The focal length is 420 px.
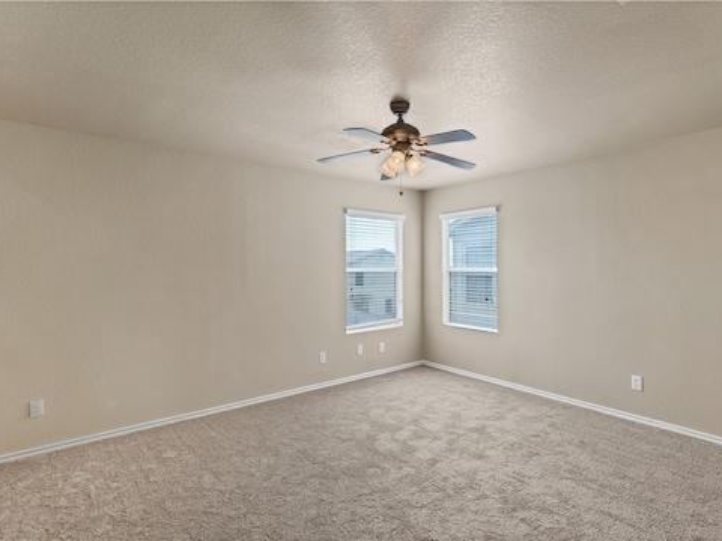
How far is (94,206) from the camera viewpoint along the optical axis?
3580 mm

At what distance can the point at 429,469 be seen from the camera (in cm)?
278

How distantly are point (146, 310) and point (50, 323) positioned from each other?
2.09ft

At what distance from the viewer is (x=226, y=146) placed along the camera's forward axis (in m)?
3.81

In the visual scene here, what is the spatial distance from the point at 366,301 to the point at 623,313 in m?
2.86

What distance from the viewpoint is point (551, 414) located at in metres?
3.69

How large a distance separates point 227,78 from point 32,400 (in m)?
2.79

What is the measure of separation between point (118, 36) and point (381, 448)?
9.68 ft

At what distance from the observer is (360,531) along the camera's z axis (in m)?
2.18

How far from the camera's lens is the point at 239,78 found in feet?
8.10

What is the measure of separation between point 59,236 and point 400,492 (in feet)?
10.3

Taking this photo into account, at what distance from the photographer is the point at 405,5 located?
1.72m

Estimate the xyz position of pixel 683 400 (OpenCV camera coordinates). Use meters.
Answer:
(2.65, 1.07, 3.16)

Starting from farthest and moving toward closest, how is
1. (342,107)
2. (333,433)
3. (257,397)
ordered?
(257,397) → (333,433) → (342,107)

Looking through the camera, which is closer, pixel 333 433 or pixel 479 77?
pixel 479 77

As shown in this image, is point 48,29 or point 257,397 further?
point 257,397

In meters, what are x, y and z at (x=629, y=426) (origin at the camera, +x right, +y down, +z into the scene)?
(2.30, 1.33, 3.34)

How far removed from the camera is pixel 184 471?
9.68ft

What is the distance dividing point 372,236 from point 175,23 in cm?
357

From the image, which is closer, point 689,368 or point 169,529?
point 169,529

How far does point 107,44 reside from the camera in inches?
84.5

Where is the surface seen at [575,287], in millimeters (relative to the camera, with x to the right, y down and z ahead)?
(2142, 173, 3948)

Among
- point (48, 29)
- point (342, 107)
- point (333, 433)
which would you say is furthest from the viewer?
point (333, 433)
